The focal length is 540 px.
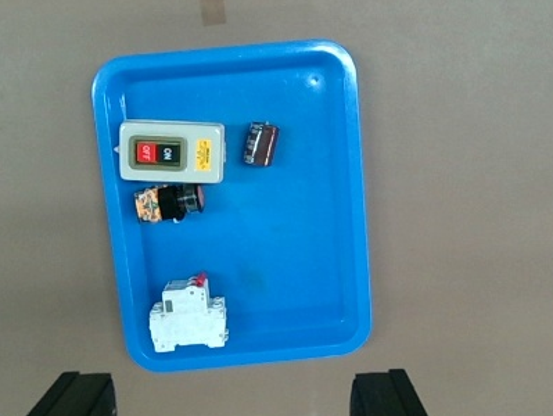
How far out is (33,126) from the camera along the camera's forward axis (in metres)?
0.554

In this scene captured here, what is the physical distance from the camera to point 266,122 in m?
0.562

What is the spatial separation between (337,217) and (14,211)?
1.137 ft

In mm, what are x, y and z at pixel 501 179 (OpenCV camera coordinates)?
(244, -31, 587)

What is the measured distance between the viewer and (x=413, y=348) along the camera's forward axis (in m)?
0.618

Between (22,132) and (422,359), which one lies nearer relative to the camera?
(22,132)

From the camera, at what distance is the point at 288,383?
618 millimetres

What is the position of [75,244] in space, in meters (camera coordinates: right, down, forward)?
(-0.218, 0.040, 0.578)

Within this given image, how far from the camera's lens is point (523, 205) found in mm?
593

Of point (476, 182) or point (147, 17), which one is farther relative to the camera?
point (476, 182)

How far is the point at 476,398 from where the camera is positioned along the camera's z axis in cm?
63.3

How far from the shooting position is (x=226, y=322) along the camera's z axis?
0.590 meters

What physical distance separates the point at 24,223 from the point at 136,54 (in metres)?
0.220

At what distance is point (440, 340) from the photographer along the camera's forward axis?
2.027ft

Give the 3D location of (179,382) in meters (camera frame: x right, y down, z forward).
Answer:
(-0.111, 0.198, 0.612)

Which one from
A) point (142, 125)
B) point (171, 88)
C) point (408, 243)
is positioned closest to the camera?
point (142, 125)

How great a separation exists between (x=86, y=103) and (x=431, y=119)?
1.192ft

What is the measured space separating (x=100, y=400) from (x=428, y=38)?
0.498m

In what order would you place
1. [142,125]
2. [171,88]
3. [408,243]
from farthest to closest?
[408,243] → [171,88] → [142,125]

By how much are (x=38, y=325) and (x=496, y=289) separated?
1.689 feet

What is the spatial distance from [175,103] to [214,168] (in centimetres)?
9.2

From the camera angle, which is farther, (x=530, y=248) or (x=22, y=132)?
(x=530, y=248)

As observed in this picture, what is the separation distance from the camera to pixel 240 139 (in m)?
0.566
